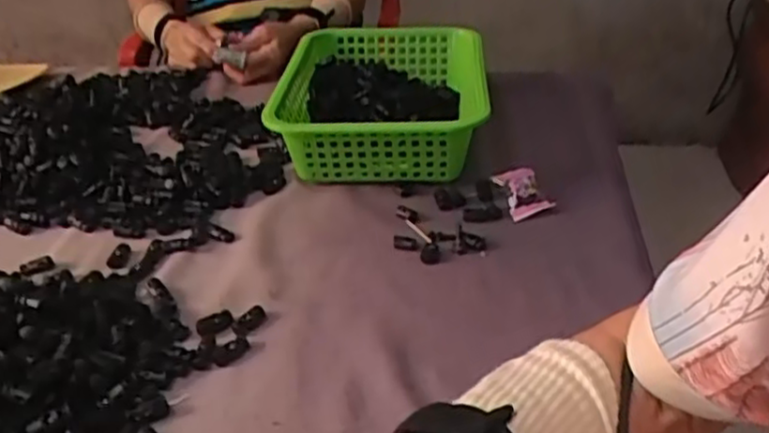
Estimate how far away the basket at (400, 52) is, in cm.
80.5
